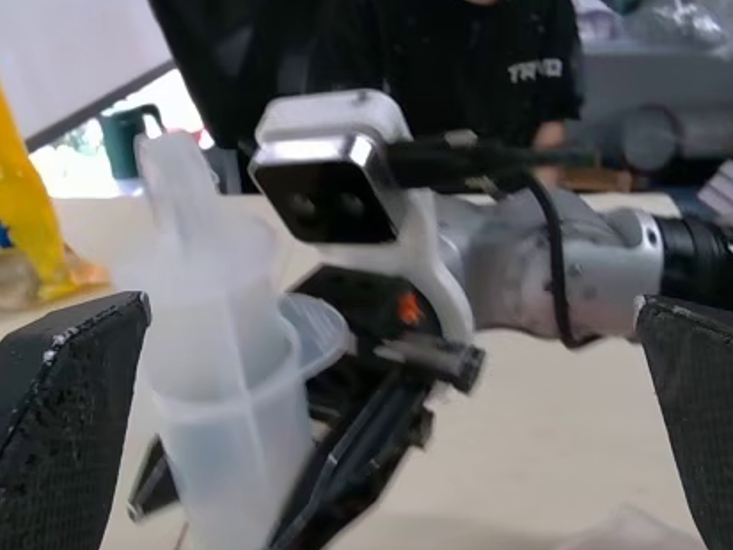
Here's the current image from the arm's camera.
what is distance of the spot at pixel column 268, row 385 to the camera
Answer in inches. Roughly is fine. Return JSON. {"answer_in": 7}
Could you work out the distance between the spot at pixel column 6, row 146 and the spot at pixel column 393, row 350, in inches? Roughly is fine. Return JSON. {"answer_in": 17}
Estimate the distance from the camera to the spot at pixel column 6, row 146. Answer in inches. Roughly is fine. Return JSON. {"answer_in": 20}
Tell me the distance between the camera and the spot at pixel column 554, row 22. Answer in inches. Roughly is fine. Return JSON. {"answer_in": 38}
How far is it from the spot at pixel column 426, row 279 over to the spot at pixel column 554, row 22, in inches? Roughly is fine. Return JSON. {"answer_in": 33}
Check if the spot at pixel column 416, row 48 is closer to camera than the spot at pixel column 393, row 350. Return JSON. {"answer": false}
